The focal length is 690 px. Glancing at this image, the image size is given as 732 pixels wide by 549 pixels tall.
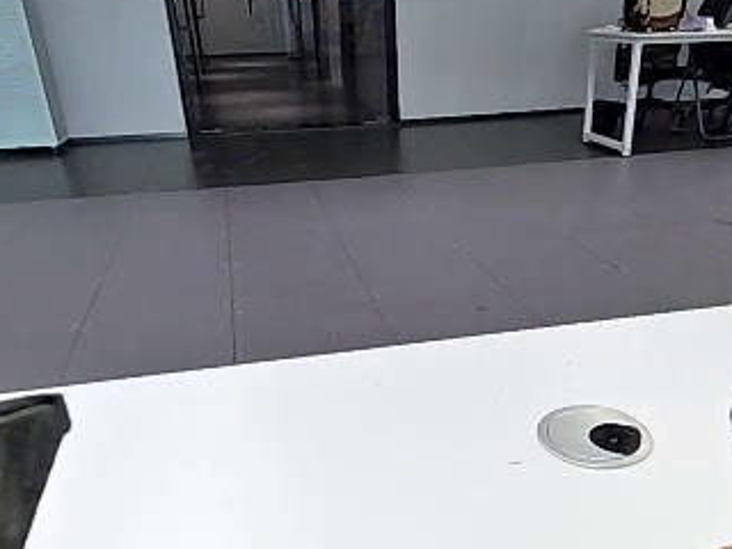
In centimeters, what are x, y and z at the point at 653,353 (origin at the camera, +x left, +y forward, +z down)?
(-20.0, 46.2, 5.3)

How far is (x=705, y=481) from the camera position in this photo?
323 millimetres

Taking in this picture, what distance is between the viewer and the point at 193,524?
0.327 meters

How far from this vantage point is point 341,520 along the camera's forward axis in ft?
1.048

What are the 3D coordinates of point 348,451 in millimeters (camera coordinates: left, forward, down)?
(10, 376, 98)

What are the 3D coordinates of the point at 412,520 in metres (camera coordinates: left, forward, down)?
(-0.021, 0.315, 0.116)

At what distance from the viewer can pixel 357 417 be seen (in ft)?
1.347

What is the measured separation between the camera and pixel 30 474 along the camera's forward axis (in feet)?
0.296

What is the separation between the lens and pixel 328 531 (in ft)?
1.026

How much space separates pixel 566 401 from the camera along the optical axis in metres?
0.410

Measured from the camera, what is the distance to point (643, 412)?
39.0 cm

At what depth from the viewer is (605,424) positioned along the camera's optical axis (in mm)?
379
